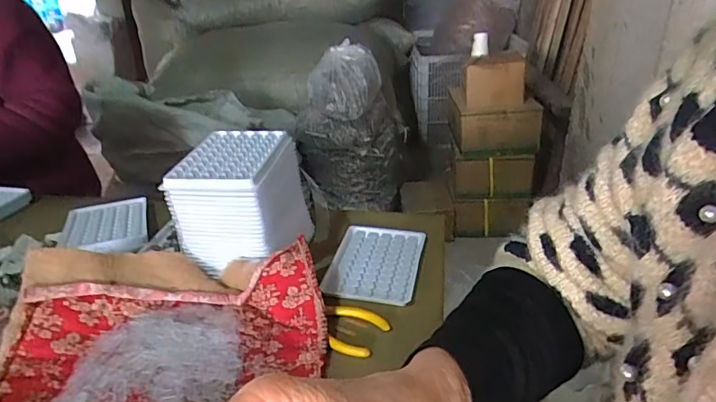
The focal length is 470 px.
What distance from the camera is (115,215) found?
64.9 cm

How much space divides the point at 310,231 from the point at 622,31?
1020 millimetres

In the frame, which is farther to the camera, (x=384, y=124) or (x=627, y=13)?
(x=384, y=124)

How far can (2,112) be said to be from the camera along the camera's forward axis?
0.954 m

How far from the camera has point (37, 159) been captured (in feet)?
3.216

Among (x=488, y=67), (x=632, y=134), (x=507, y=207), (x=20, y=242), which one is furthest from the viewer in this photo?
(x=507, y=207)

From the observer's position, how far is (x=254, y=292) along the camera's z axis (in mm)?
454

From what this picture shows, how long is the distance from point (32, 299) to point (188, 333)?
5.41 inches

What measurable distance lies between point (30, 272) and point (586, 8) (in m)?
2.075

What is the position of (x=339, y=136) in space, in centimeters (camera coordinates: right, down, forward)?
(-6.9, -24.2, 176.9)

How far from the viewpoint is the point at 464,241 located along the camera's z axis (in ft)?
6.056

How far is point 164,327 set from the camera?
418 mm

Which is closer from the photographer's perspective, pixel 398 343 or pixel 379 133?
pixel 398 343

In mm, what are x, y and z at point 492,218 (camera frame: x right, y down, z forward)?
(548, 72, 1923)

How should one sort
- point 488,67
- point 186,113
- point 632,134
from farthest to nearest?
1. point 488,67
2. point 186,113
3. point 632,134

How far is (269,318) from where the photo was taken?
446mm

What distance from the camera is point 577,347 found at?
0.318 meters

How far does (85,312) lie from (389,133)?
1573 mm

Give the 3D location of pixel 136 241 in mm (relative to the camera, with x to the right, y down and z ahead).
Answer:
(-264, 49, 565)

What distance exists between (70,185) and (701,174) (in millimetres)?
1126

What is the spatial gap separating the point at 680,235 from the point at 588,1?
6.583 ft

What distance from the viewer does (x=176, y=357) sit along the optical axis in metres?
0.396

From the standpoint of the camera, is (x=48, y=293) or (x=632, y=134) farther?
(x=48, y=293)
